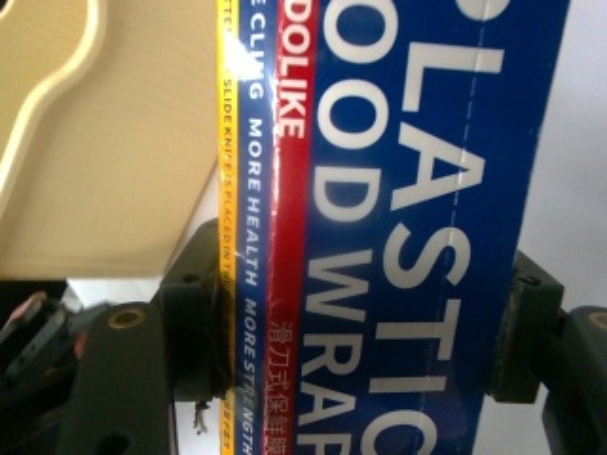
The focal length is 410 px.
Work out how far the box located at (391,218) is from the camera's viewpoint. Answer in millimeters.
Its depth is about 70 millimeters.
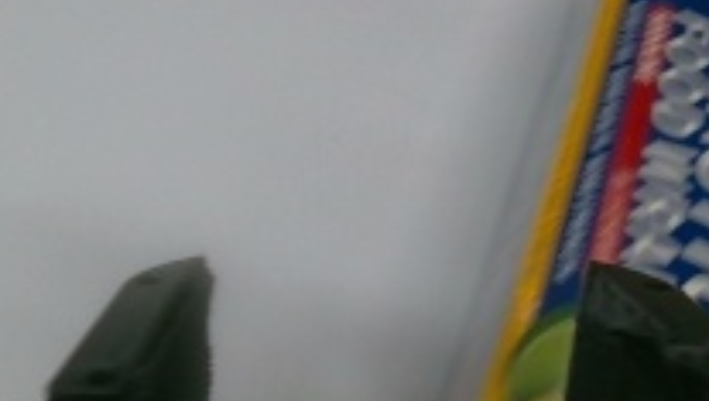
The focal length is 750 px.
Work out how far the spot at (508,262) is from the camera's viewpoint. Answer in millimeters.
Its depth is about 211 millimeters.
